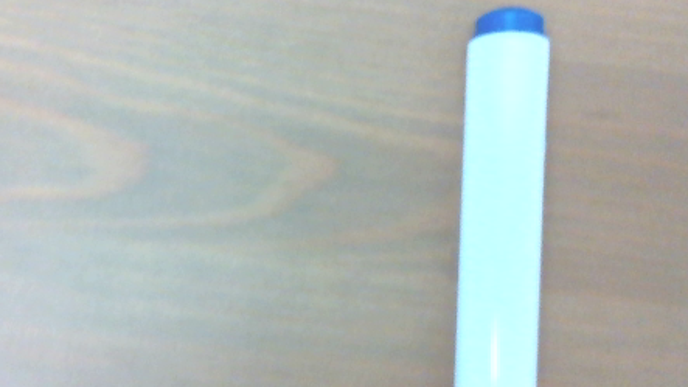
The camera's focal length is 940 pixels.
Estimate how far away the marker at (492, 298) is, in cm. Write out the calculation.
Real size ≈ 1.4 cm
Edges: (458, 297), (537, 300)
Size in pixels = √((537 − 458)² + (300 − 297)²) = 79 px
Distance = focal length × real size ÷ size in pixels = 940 × 1.4 ÷ 79 = 16.7 cm
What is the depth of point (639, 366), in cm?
18.7
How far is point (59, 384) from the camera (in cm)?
18.1
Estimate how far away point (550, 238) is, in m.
0.188
